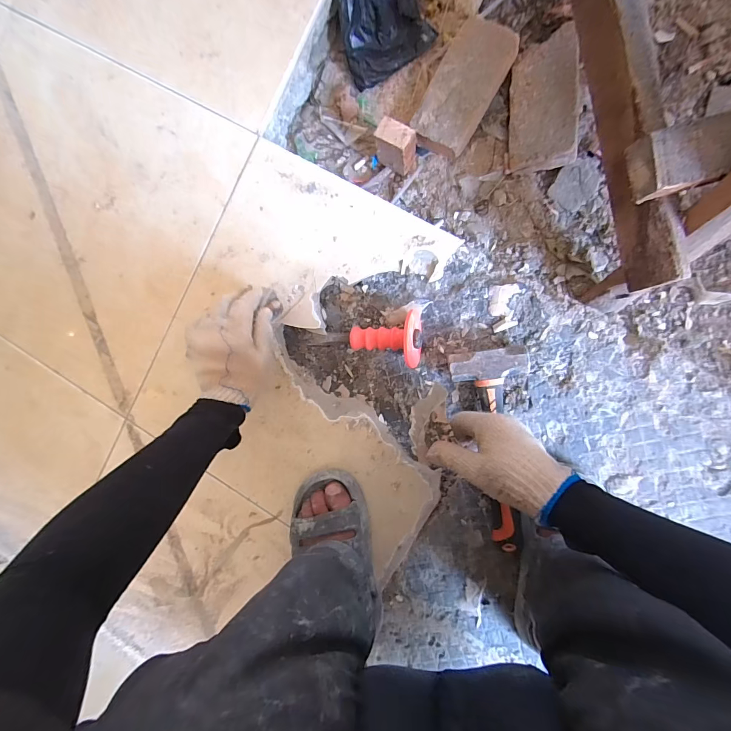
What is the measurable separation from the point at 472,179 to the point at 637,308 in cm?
32.7

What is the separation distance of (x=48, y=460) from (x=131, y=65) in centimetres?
67.4

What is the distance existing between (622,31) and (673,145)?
141 mm

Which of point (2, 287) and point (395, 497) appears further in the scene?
point (2, 287)

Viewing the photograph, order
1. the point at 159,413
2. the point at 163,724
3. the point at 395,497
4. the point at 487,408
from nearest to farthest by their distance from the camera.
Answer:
1. the point at 163,724
2. the point at 487,408
3. the point at 395,497
4. the point at 159,413

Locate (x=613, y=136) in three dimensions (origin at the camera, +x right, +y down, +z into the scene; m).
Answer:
(0.285, -0.263, 0.416)

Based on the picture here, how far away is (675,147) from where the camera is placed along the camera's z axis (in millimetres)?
350

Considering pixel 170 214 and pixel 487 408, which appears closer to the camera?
pixel 487 408

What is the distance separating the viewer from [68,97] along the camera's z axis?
593 millimetres

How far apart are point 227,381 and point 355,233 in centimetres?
27.4

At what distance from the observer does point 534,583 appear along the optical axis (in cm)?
43.6

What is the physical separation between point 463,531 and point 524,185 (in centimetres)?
54.2

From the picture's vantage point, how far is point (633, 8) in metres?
0.377

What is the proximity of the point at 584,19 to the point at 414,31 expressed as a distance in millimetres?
263

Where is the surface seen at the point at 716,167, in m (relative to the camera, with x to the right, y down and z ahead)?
(0.338, -0.190, 0.348)

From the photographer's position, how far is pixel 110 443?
0.605 meters

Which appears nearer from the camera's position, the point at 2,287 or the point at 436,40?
the point at 436,40

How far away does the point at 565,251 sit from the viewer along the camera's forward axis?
1.873ft

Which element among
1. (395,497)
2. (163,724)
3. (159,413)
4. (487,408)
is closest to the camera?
(163,724)

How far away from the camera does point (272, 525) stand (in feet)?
1.871

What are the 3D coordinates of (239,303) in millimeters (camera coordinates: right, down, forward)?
(-153, -75, 437)

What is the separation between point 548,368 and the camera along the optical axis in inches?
19.74

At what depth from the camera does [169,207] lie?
0.568 meters
